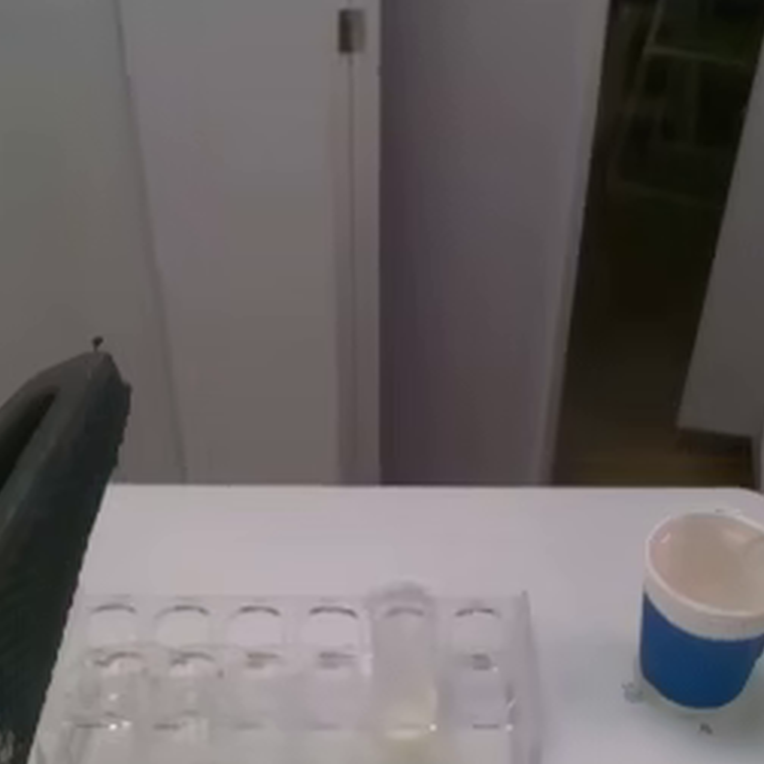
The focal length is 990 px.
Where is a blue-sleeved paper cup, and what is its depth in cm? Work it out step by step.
Pixel: (723, 568)
Edges: (653, 688), (748, 519)
Size in pixels = sqrt((748 - 653)^2 + (688 - 519)^2) = 194 px
Real size ≈ 10.3 cm
Distance = focal length * real size / size in pixels = 990 * 10.3 / 194 = 52.6 cm
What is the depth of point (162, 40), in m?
1.152
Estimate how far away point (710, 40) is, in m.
2.736
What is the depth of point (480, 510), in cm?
66.3
